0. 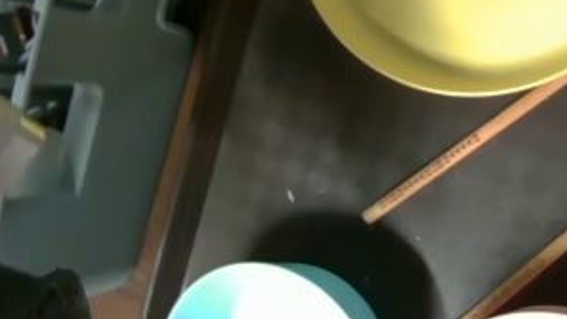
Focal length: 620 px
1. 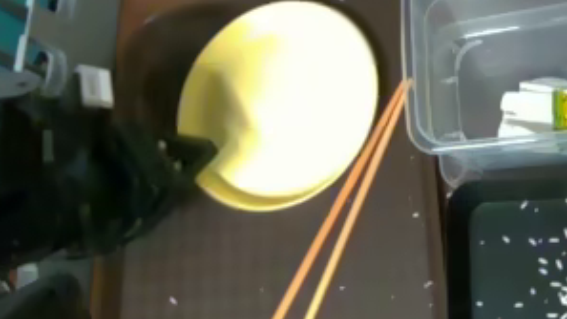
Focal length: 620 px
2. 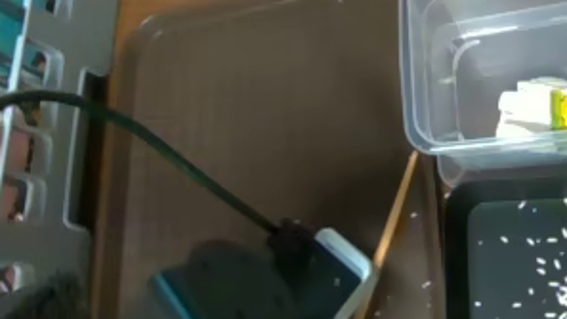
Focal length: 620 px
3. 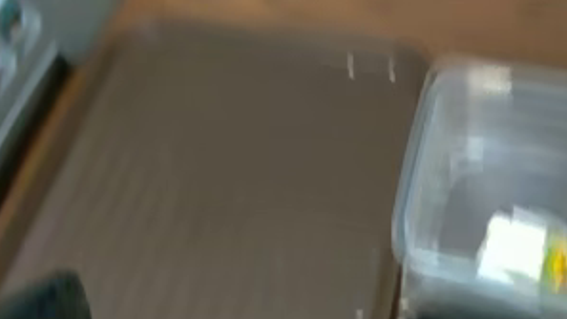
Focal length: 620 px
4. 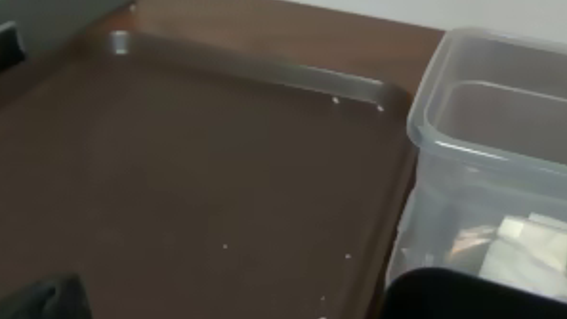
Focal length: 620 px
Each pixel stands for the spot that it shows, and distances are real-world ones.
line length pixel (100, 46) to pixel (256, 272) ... 0.290 metres.
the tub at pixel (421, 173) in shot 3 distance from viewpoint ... 0.367 metres.
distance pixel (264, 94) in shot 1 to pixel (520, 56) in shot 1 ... 0.225 metres.
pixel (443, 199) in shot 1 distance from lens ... 0.463 metres.
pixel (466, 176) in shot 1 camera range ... 0.456 metres.
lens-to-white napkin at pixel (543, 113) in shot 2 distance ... 0.418 metres.
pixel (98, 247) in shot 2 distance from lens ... 0.595 metres.
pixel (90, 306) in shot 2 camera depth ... 0.583 metres.
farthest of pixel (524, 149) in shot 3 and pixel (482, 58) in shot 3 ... Pixel (482, 58) in shot 3.
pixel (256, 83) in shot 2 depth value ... 0.565 metres.
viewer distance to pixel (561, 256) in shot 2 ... 0.415 metres.
